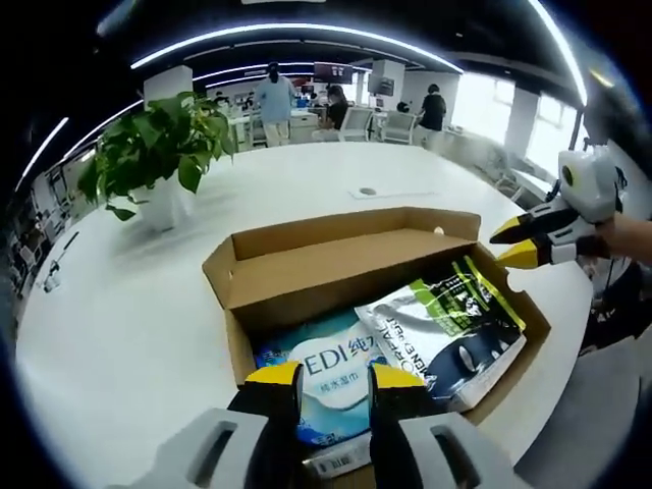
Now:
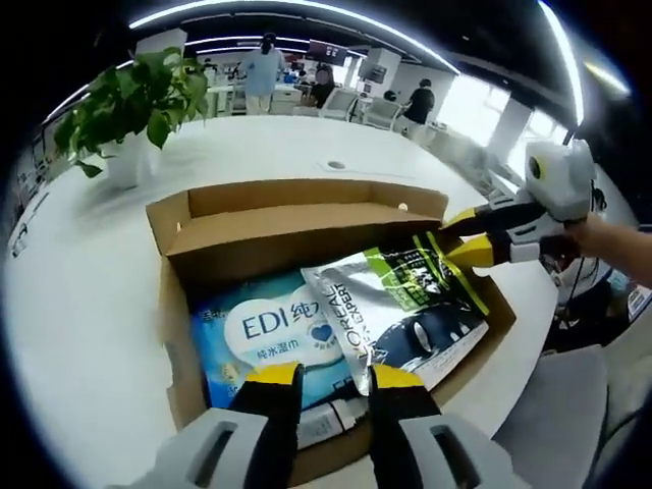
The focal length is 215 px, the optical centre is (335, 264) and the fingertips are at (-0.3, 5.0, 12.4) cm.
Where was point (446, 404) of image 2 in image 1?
[486, 419]
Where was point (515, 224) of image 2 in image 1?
[555, 228]
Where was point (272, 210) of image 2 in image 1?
[315, 248]
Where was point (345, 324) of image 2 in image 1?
[399, 355]
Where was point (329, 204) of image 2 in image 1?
[368, 235]
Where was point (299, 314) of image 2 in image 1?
[356, 349]
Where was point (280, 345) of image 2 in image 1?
[342, 379]
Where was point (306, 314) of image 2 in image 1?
[362, 348]
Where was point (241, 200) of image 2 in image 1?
[284, 240]
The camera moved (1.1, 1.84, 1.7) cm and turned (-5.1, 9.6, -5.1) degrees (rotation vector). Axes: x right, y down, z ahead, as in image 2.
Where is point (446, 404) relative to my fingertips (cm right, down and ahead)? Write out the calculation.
In image 1: (486, 419)
Lens distortion: too large to triangulate
Depth ≈ 17.8 cm
Right of the camera ≈ 12.3 cm
Down from the camera ≈ 15.6 cm
Offset = (right, down, depth) - fingertips = (12.3, 15.6, 17.8) - (-0.3, 5.0, 12.4) = (12.6, 10.6, 5.4) cm
Is that point where the fingertips would close? no
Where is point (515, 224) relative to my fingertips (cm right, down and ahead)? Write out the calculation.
In image 1: (555, 228)
Lens distortion: too large to triangulate
Depth ≈ 18.2 cm
Right of the camera ≈ 21.0 cm
Down from the camera ≈ -4.7 cm
Offset = (right, down, depth) - fingertips = (21.0, -4.7, 18.2) - (-0.3, 5.0, 12.4) = (21.3, -9.7, 5.8) cm
Is that point where the fingertips would close? no
